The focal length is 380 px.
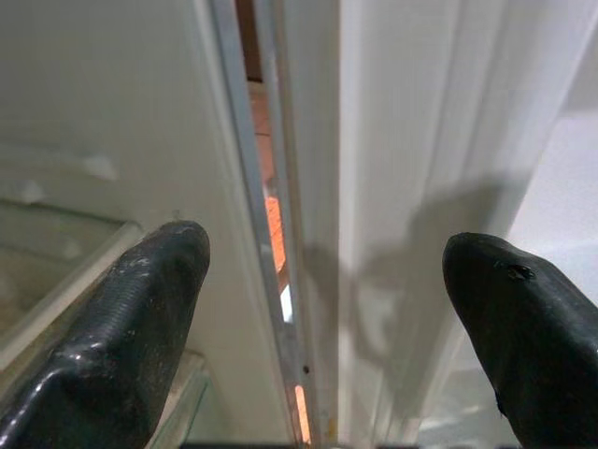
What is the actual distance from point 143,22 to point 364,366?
0.966 ft

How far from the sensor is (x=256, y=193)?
24.2 cm

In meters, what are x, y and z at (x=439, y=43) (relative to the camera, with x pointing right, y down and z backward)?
(0.052, -0.067, -0.142)

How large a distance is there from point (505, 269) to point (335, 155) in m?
0.120

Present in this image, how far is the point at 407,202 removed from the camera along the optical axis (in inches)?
7.78

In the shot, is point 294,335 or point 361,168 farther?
point 294,335

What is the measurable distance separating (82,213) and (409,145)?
248mm

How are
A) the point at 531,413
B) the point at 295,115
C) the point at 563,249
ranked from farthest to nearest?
1. the point at 563,249
2. the point at 295,115
3. the point at 531,413

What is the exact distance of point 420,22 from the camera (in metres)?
0.139

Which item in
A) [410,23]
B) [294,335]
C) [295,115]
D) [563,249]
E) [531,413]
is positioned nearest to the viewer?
[531,413]

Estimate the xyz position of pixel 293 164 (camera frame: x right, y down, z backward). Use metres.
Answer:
(-0.005, -0.031, -0.203)

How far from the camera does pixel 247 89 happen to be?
193mm

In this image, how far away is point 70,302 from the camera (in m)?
0.235

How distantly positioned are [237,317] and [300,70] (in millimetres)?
231

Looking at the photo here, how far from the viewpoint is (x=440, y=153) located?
0.573 feet

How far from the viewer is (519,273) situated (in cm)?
7.1

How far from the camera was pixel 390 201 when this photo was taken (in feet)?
0.659

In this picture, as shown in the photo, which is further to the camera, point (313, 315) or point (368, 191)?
point (313, 315)

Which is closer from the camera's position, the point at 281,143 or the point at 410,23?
the point at 410,23

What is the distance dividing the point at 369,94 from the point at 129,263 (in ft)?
0.423

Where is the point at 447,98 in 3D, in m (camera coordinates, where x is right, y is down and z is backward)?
(0.059, -0.051, -0.155)

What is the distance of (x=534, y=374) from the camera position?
0.065 m

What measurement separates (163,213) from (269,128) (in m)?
0.111
